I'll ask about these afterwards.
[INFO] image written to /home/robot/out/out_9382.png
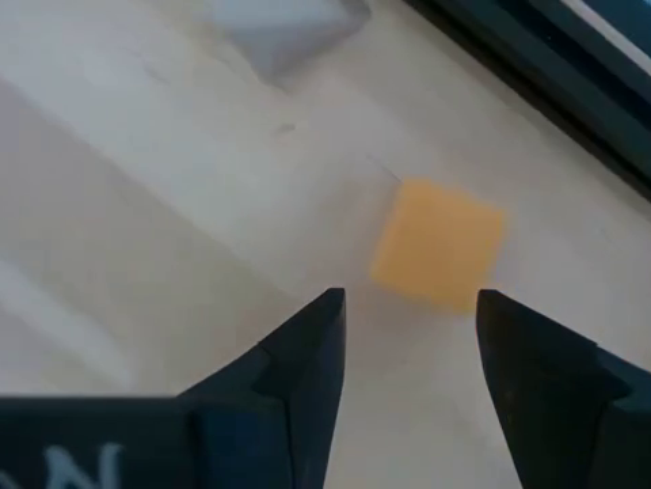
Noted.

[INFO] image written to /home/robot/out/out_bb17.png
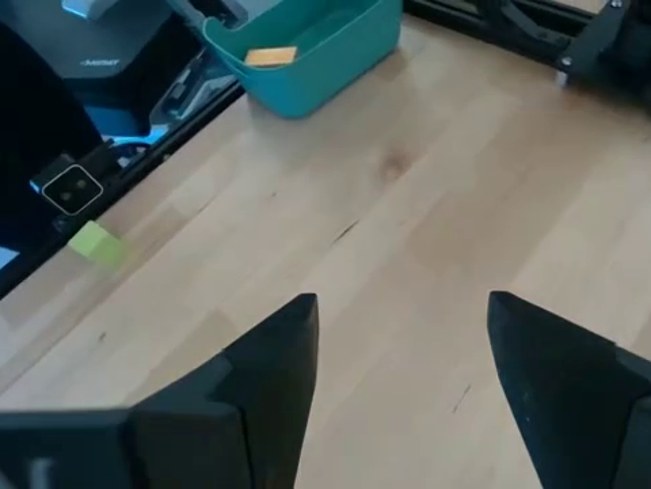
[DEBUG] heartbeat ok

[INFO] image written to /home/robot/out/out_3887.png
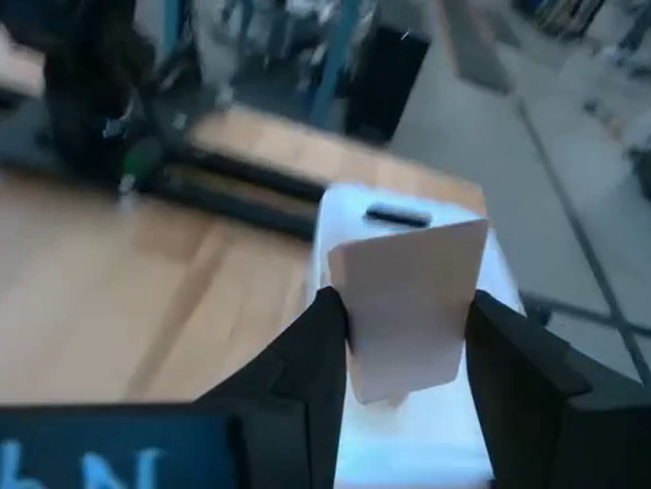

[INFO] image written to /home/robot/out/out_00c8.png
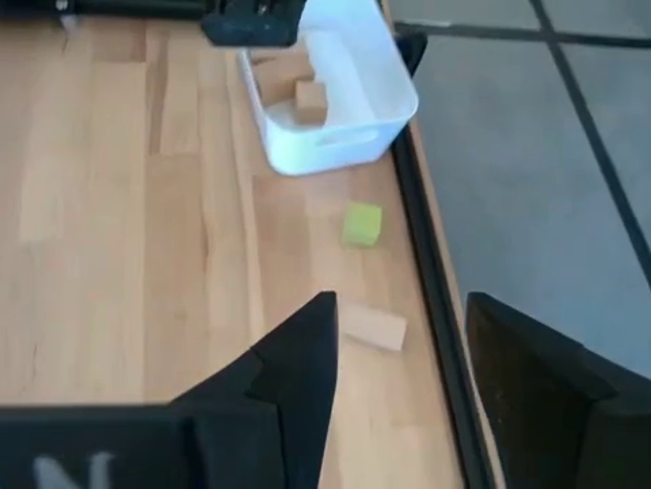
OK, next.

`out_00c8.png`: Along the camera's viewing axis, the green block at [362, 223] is 16 inches out.
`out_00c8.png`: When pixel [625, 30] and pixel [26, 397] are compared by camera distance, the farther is pixel [625, 30].
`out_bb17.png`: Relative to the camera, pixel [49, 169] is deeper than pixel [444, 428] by 6 inches.
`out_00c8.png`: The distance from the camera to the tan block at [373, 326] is 15 inches.
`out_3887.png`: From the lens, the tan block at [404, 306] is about 4 inches away.
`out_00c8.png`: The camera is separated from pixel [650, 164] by 62 inches.
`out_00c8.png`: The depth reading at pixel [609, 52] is 71 inches.
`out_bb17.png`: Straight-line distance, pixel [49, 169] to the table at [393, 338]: 15 inches.
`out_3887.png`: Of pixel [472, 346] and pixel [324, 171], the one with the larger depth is pixel [324, 171].
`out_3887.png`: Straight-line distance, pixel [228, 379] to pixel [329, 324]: 1 inch.
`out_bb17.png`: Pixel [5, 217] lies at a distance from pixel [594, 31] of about 27 inches.
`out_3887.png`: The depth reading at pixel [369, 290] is 4 inches.
